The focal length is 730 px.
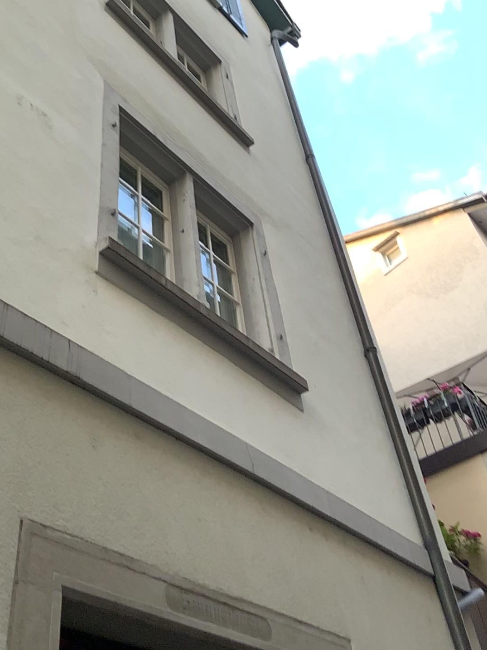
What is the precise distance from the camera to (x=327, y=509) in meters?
4.12

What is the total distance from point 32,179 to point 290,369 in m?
2.10

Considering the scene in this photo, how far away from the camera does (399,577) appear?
14.8 ft

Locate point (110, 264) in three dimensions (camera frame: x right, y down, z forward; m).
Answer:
(-0.67, -0.31, 3.68)

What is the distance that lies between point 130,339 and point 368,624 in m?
1.98

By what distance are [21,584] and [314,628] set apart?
1.68 m

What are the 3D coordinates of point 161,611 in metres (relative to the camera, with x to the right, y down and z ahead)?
(-0.31, 1.06, 2.79)

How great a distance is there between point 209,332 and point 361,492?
1.71 metres

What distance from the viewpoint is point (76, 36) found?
4784 mm

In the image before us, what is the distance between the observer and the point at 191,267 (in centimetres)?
489

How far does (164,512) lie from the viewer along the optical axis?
3.06 meters

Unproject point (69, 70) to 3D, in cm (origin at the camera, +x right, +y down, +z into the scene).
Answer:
(-108, -158, 447)

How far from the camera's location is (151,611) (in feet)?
9.04

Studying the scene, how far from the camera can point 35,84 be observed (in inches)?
159

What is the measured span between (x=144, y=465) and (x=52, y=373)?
1.83ft

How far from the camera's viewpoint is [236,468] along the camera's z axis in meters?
3.65

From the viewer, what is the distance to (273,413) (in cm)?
441
